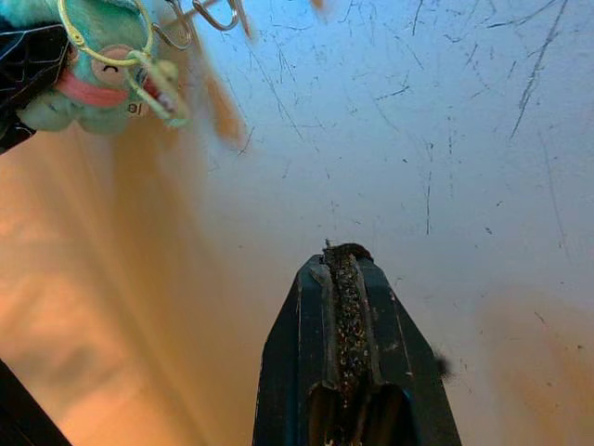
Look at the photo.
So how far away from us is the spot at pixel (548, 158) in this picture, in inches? 4.4 inches
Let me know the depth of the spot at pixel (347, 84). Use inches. 5.7 inches
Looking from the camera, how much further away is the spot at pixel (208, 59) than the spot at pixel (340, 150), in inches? 1.0 inches
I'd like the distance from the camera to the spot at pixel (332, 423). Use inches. 2.6 inches
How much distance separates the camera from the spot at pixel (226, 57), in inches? 7.1 inches
